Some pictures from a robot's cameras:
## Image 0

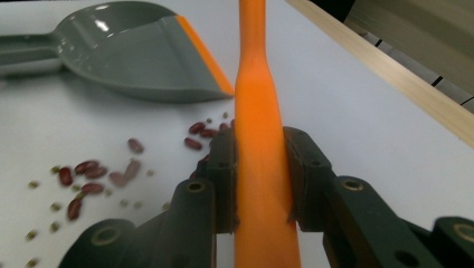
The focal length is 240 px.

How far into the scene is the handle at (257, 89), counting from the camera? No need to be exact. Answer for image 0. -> 10 cm
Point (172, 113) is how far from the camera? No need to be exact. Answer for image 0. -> 23 cm
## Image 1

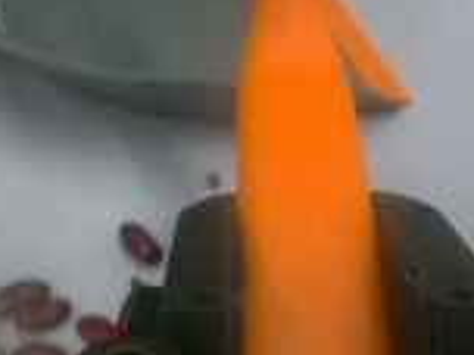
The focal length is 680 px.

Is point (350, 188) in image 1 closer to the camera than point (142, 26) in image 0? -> yes
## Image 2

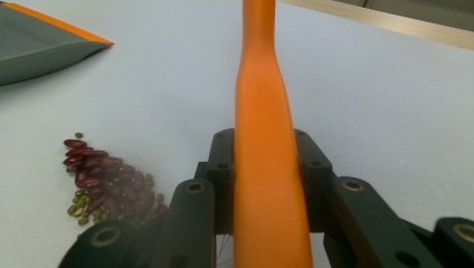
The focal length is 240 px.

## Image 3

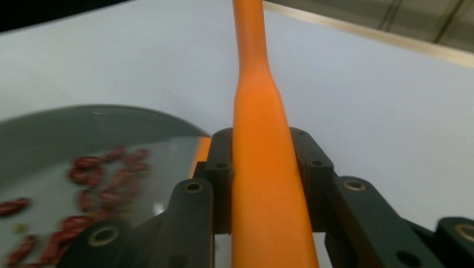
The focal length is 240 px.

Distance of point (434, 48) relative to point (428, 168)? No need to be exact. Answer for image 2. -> 18 cm
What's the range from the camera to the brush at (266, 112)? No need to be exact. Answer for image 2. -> 10 cm
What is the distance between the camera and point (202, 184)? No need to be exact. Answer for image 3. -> 7 cm
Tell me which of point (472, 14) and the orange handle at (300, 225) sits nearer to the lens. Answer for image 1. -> the orange handle at (300, 225)
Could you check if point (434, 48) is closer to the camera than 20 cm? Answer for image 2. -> no
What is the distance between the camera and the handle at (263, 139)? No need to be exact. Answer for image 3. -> 9 cm
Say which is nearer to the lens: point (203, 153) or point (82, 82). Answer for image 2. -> point (203, 153)
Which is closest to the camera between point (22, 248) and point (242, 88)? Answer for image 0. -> point (242, 88)
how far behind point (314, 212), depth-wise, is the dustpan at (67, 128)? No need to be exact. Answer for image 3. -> 8 cm
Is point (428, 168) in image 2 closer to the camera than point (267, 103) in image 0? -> no
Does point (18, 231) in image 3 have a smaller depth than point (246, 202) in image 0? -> no
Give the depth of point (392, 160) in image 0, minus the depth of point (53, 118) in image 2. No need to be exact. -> 3 cm
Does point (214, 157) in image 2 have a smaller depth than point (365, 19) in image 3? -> yes
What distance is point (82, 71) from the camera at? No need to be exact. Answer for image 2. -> 23 cm
